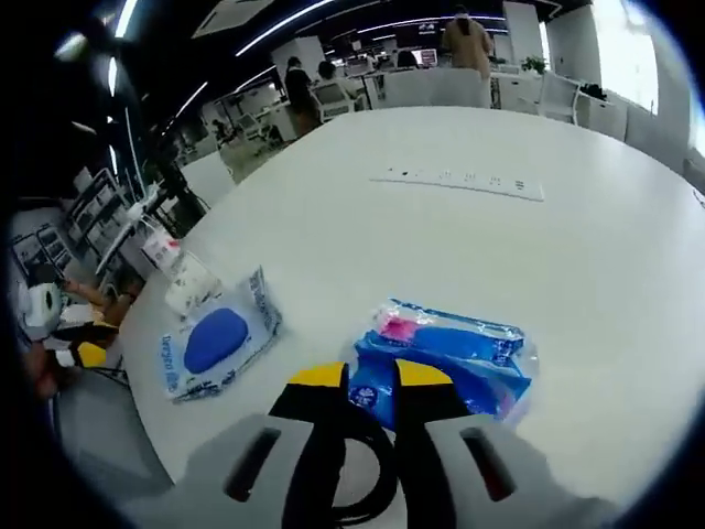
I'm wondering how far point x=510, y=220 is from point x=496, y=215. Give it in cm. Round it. 2 cm.
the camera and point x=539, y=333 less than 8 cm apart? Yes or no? No.
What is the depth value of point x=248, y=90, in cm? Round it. 359 cm.
